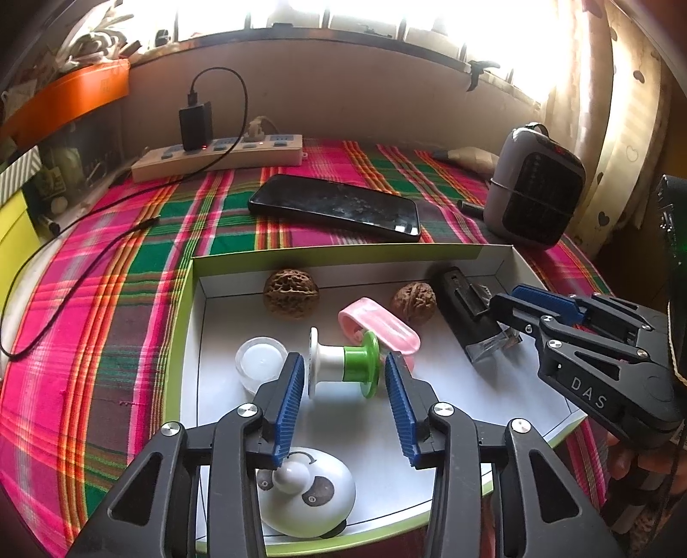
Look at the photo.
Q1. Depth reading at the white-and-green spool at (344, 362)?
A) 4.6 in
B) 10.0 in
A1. A

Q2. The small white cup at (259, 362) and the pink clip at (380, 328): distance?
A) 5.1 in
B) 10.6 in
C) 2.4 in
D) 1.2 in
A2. C

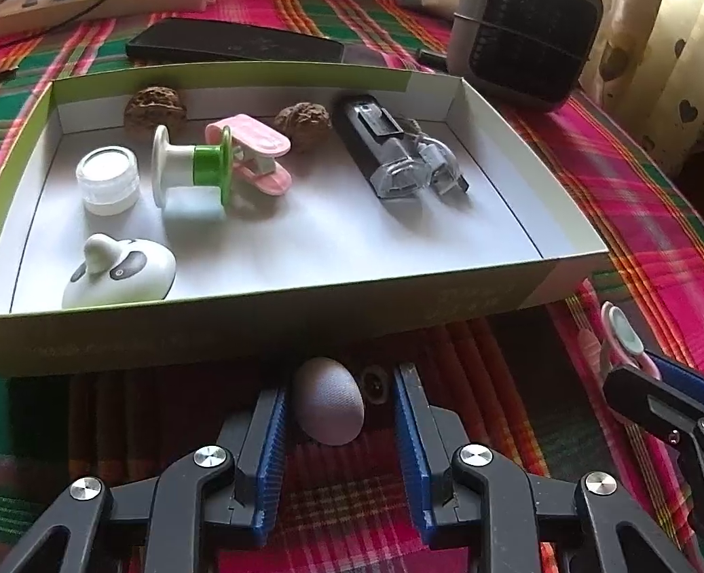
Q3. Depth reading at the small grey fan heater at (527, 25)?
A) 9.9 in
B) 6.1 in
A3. A

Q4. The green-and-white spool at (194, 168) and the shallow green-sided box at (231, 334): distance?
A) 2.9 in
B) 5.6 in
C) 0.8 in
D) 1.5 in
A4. A

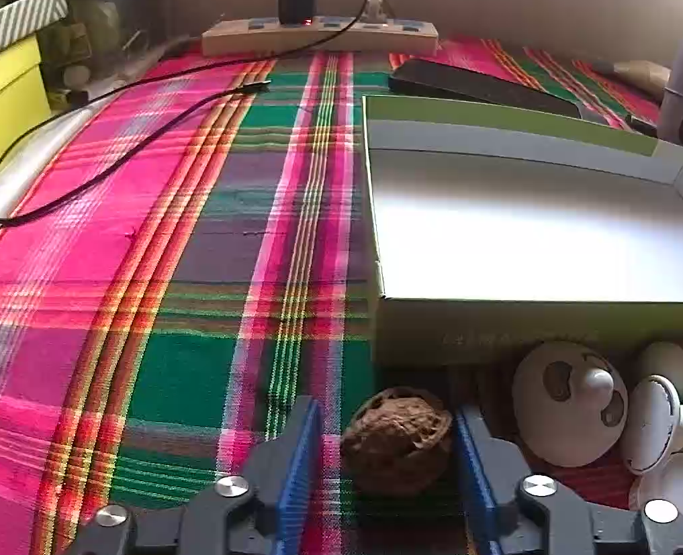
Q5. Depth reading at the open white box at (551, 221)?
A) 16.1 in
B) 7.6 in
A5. B

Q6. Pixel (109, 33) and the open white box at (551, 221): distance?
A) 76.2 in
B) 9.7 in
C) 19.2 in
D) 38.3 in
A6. C

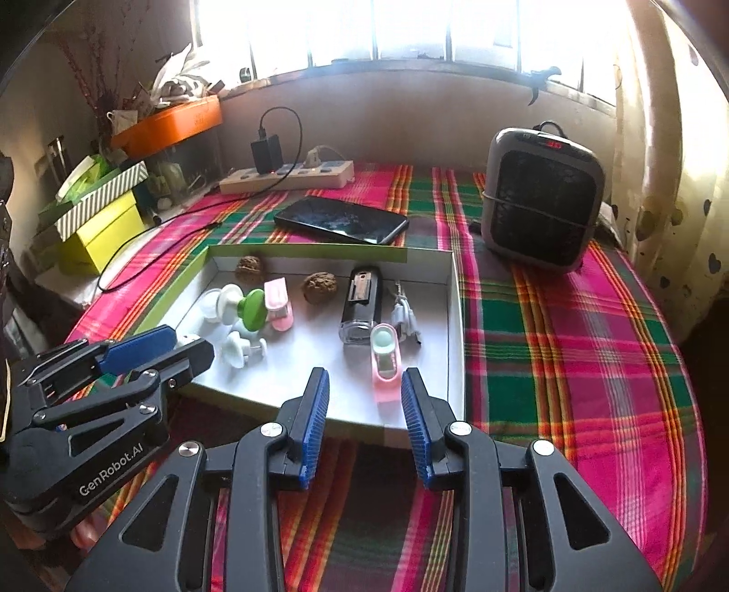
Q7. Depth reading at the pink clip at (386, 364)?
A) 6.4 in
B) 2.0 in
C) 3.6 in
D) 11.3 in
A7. A

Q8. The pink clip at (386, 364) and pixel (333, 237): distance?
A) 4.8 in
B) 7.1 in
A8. B

